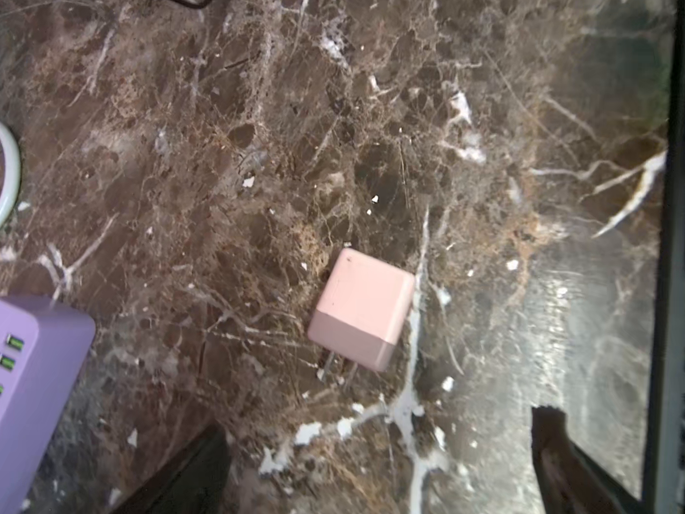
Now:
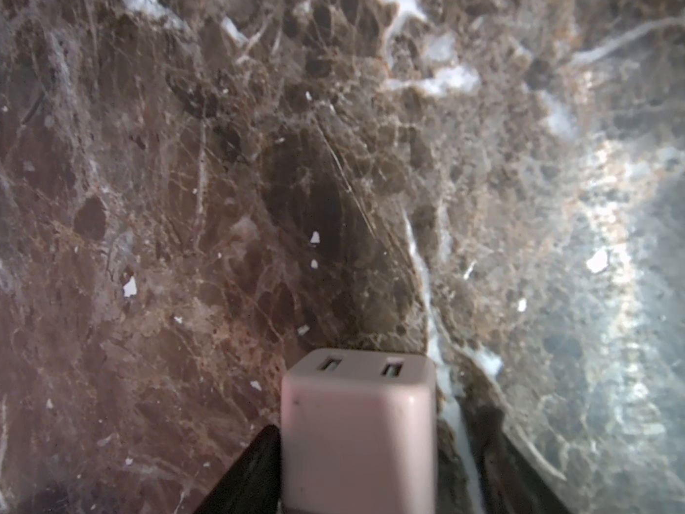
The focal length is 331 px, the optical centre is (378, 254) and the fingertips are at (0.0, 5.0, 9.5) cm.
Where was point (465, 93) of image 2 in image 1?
[477, 163]
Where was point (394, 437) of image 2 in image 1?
[394, 292]
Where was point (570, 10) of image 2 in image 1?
[534, 149]
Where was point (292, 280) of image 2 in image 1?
[352, 215]
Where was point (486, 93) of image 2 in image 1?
[487, 167]
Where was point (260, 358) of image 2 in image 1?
[314, 251]
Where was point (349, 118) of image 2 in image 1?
[417, 149]
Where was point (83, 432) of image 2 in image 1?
[166, 257]
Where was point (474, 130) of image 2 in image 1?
[475, 181]
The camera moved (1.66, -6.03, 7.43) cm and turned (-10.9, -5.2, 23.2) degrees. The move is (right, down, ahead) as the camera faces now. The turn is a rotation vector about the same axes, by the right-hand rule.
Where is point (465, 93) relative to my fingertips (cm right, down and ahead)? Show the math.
Same point in image 1: (477, 163)
Lens distortion: small
With the camera's turn undone = (477, 163) rotated by (10.9, 5.2, -23.2) degrees = (457, 45)
Disparity in y = 45 - 93 = -48 px
Pixels from centre = 45 - 254 = -209 px
Depth = (focal length * move down - pixels from centre * move ahead) / disparity = (331 * (-6.03) - (-209) * 7.43) / (-48) = (-1995.93 - (-1552.87)) / (-48) = -443.06 / (-48) = 9.2 cm
Right of the camera ~ 2.5 cm
Down from the camera ~ -4.2 cm
From the fingertips = (right, down, depth) - fingertips = (2.5, -4.2, 9.2) - (0.0, 5.0, 9.5) = (2.5, -9.2, -0.3) cm
Between the fingers? no
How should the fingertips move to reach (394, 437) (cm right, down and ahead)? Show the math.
Same point in image 1: (394, 292)
Lens distortion: small
With the camera's turn undone = (394, 292) rotated by (10.9, 5.2, -23.2) degrees = (425, 215)
Disparity in y = 215 - 437 = -222 px
Pixels from centre = 215 - 254 = -39 px
Depth = (focal length * move down - pixels from centre * move ahead) / disparity = (331 * (-6.03) - (-39) * 7.43) / (-222) = (-1995.93 - (-289.77)) / (-222) = -1706.16 / (-222) = 7.7 cm
Right of the camera ~ 0.4 cm
Down from the camera ~ 4.0 cm
From the fingertips = (right, down, depth) - fingertips = (0.4, 4.0, 7.7) - (0.0, 5.0, 9.5) = (0.4, -1.0, -1.8) cm
Between the fingers? maybe
